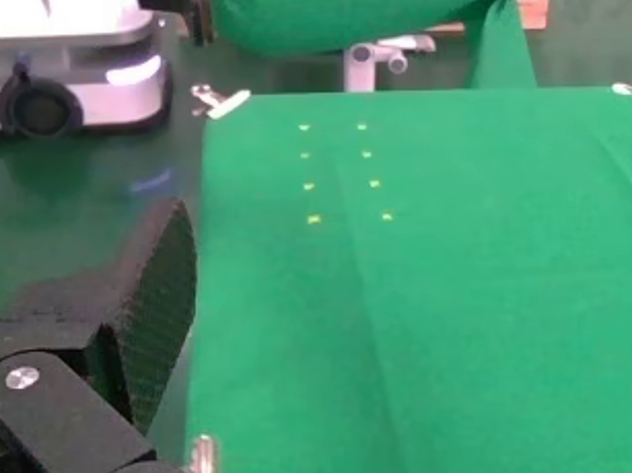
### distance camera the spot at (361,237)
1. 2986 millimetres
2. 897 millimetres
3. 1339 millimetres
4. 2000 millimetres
2

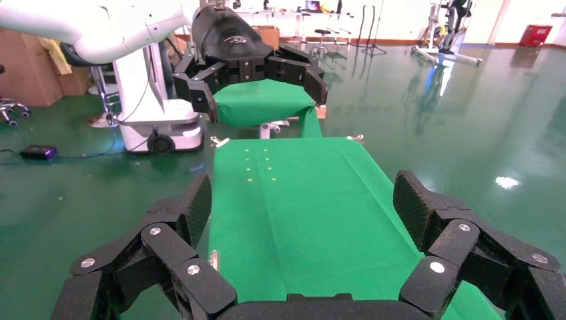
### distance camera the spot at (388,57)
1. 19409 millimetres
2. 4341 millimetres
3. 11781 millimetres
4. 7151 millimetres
2

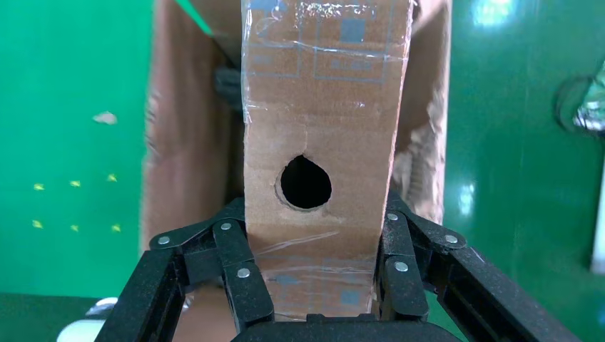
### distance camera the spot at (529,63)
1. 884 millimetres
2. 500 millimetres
2

